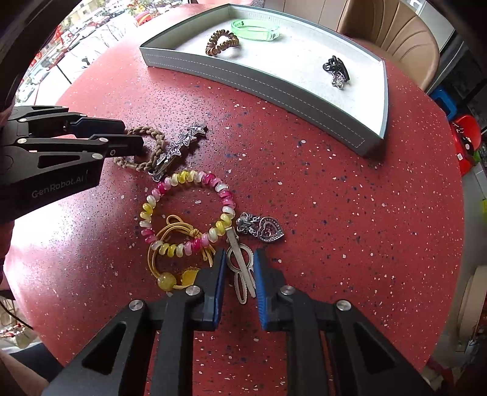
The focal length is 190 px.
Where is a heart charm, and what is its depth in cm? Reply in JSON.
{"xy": [267, 231], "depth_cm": 13.0}
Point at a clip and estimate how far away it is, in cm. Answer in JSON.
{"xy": [242, 267], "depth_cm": 12.6}
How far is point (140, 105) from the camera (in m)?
0.162
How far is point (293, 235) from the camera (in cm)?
13.4
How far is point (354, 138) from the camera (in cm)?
13.6
